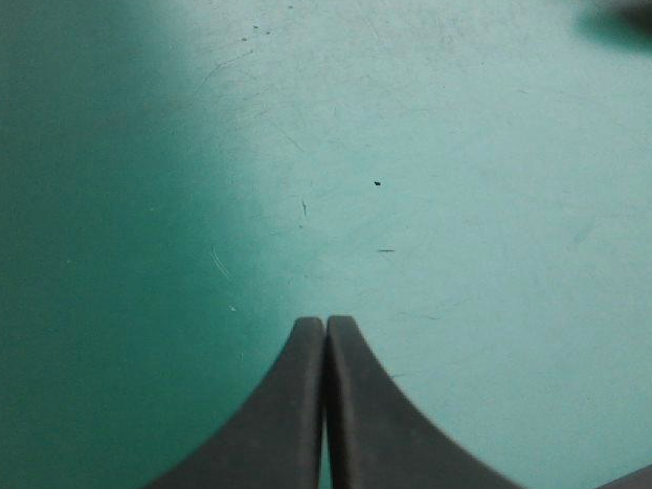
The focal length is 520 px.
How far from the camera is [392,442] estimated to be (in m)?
0.071

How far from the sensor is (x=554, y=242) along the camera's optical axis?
263mm

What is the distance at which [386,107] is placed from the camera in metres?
0.306

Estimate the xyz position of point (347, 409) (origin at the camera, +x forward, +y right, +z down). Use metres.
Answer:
(0.081, 0.003, 0.025)

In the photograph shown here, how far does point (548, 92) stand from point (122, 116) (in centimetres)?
25.5

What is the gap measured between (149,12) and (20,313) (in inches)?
8.52

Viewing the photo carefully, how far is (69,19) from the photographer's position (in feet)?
1.147

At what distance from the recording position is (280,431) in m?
0.074

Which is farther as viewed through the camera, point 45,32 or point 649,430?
point 45,32

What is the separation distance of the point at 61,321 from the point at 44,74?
6.73 inches

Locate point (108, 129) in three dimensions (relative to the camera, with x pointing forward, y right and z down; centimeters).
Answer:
(30.7, -13.0, -6.9)

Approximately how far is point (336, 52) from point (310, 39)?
0.021 m

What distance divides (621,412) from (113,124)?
302mm

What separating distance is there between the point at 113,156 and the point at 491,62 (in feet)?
0.769

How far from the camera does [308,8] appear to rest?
34.6cm

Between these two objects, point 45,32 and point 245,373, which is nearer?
point 245,373

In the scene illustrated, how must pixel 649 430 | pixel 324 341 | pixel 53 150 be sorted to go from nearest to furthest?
pixel 324 341 < pixel 649 430 < pixel 53 150

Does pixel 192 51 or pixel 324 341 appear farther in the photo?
pixel 192 51

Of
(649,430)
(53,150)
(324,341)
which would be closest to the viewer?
(324,341)

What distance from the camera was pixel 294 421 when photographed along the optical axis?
0.251 ft

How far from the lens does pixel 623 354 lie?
0.778 feet

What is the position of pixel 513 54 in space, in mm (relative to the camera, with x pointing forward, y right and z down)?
(320, 117, -118)

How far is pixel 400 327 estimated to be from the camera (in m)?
0.246
